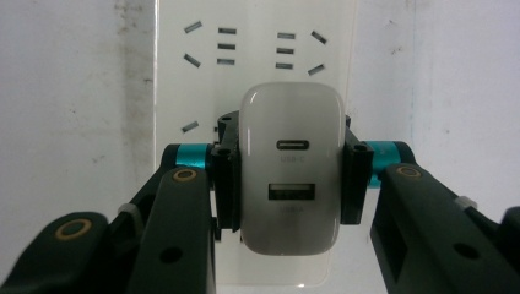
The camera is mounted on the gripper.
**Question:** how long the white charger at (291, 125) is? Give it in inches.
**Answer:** 2.2 inches.

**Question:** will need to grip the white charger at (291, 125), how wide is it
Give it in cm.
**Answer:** 3.1 centimetres.

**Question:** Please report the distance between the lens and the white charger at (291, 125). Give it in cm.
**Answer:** 8.2 centimetres.

